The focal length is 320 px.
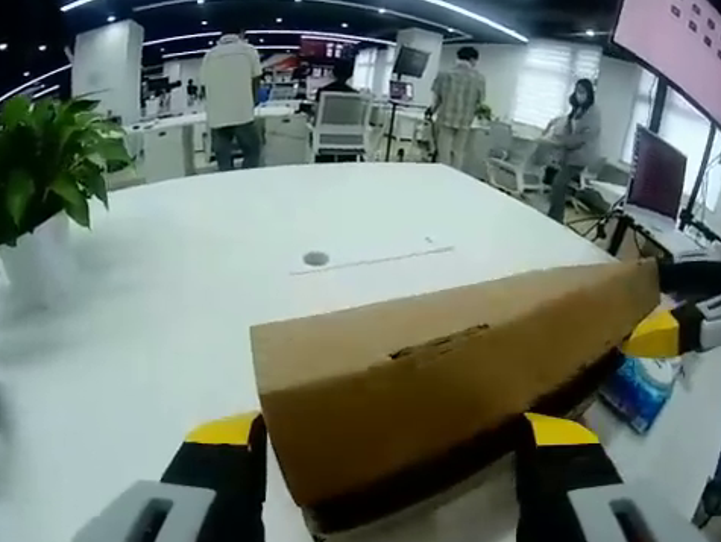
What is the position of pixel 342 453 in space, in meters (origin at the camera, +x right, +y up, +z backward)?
(-0.006, -0.052, -0.081)

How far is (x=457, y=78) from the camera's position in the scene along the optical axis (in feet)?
9.274

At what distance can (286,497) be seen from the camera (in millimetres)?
194

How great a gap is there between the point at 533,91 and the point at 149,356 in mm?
5838

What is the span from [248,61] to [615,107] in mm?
4640

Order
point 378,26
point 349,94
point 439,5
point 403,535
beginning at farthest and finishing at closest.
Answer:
point 378,26
point 439,5
point 349,94
point 403,535

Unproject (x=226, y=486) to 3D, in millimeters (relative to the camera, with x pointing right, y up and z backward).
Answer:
(-36, -55, -64)

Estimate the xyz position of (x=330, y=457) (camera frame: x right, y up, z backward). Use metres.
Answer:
(-0.010, -0.053, -0.080)

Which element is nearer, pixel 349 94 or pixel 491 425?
pixel 491 425

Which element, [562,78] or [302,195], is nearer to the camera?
[302,195]

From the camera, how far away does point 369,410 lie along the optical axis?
0.085m

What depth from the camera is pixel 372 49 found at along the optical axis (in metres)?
5.752

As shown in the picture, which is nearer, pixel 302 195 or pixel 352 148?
pixel 302 195

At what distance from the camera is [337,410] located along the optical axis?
0.082 metres

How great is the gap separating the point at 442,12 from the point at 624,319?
6.125m

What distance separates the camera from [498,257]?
55.0cm

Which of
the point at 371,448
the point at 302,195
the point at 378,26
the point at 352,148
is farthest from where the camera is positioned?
the point at 378,26

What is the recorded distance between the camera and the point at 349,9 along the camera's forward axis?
446.5 centimetres

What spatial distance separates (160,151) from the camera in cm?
235.7

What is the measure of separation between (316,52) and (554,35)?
4033 mm

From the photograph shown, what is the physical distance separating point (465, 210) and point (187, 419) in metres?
0.717

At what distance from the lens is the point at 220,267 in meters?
0.446

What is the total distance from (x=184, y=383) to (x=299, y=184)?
0.626 m
